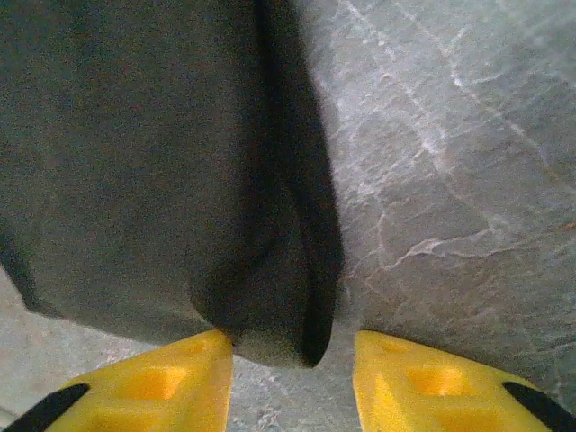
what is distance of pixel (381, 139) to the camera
7.3 cm.
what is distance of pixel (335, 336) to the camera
9.4 cm.
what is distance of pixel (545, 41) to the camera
5.4 cm.
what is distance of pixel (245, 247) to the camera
8.9 cm.
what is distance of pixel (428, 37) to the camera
6.3 cm.
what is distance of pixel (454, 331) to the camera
7.5 cm.
